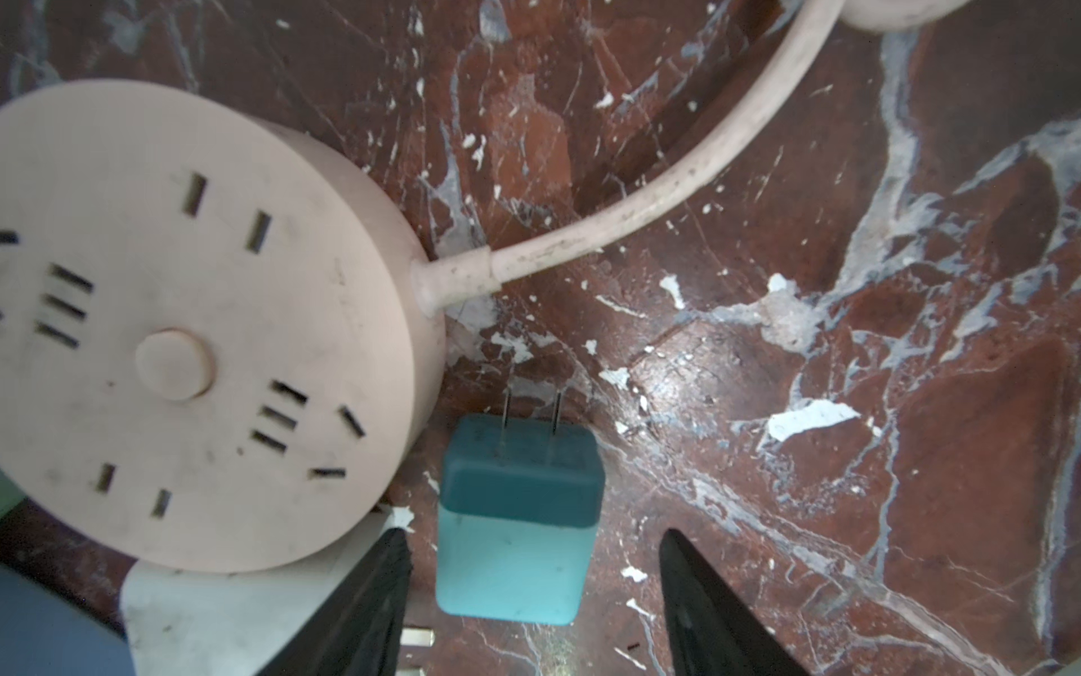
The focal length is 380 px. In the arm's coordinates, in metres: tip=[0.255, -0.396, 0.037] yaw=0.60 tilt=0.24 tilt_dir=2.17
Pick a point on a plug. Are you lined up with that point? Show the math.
Plug: at (519, 527)
Spot straight below the gripper: (535, 550)
Offset right in the picture ≈ -0.004 m
Offset up in the picture ≈ 0.006 m
Picture right, in the arm's axes = (cos(yaw), sin(yaw)) = (cos(0.60), sin(0.60)) = (0.825, 0.565)
Picture up, in the arm's axes = (-sin(yaw), cos(yaw)) = (-0.565, 0.825)
Move = offset right · picture right + offset up · picture up = -0.004 · (0.825, 0.565) + 0.006 · (-0.565, 0.825) = (-0.007, 0.003) m
Goal = tip + move = (0.255, -0.396) + (-0.007, 0.003) = (0.248, -0.393) m
Length of the move = √((-0.007)² + 0.003²) = 0.008 m
Lined up (within 0.02 m)? 0.008 < 0.02, so yes
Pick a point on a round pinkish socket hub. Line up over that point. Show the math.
Round pinkish socket hub: at (193, 327)
Spot straight below the gripper: (535, 550)
Offset right in the picture ≈ -0.071 m
Offset up in the picture ≈ 0.055 m
Picture right, in the arm's axes = (cos(yaw), sin(yaw)) = (cos(0.60), sin(0.60)) = (0.825, 0.565)
Picture up, in the arm's axes = (-sin(yaw), cos(yaw)) = (-0.565, 0.825)
Move = offset right · picture right + offset up · picture up = -0.071 · (0.825, 0.565) + 0.055 · (-0.565, 0.825) = (-0.090, 0.005) m
Goal = tip + move = (0.255, -0.396) + (-0.090, 0.005) = (0.165, -0.391) m
Length of the move = √((-0.090)² + 0.005²) = 0.090 m
Lined up to begin with (within 0.02 m)? 0.090 ≥ 0.02, so no
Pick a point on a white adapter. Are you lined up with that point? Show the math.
White adapter: at (234, 614)
Spot straight below the gripper: (535, 550)
Offset right in the picture ≈ -0.075 m
Offset up in the picture ≈ -0.013 m
Picture right, in the arm's axes = (cos(yaw), sin(yaw)) = (cos(0.60), sin(0.60)) = (0.825, 0.565)
Picture up, in the arm's axes = (-sin(yaw), cos(yaw)) = (-0.565, 0.825)
Move = offset right · picture right + offset up · picture up = -0.075 · (0.825, 0.565) + (-0.013) · (-0.565, 0.825) = (-0.055, -0.053) m
Goal = tip + move = (0.255, -0.396) + (-0.055, -0.053) = (0.200, -0.449) m
Length of the move = √((-0.055)² + (-0.053)²) = 0.076 m
Lined up (within 0.02 m)? 0.076 ≥ 0.02, so no
